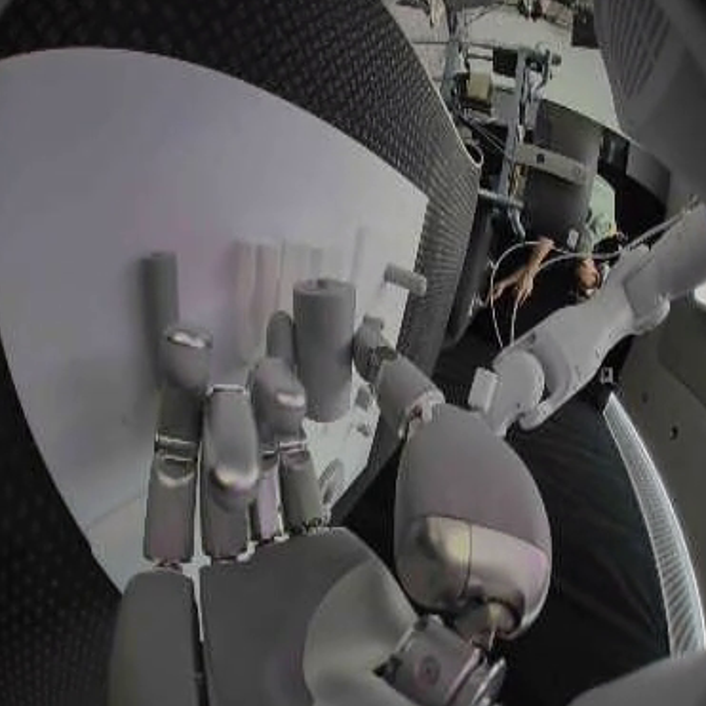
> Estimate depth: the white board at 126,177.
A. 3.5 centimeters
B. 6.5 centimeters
B
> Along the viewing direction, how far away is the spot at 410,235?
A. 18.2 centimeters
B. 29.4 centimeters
B
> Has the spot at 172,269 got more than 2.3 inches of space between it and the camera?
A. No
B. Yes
B
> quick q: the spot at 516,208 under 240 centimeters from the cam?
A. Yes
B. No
A
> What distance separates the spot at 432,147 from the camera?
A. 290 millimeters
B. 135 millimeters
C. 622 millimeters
A
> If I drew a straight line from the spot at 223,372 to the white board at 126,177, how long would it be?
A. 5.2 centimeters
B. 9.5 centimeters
B
